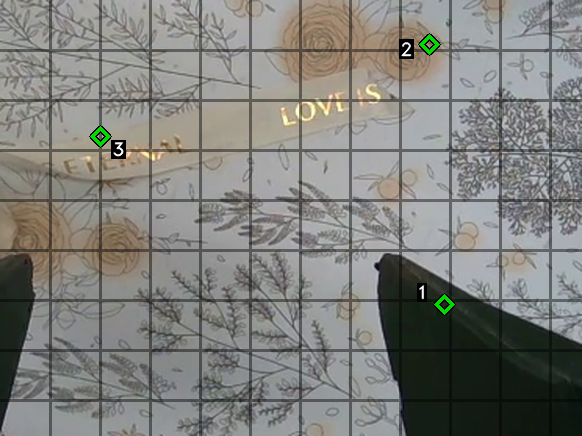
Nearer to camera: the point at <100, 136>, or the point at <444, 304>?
The point at <444, 304>
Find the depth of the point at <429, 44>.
12.2 in
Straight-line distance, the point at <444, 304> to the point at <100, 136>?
8.3 in
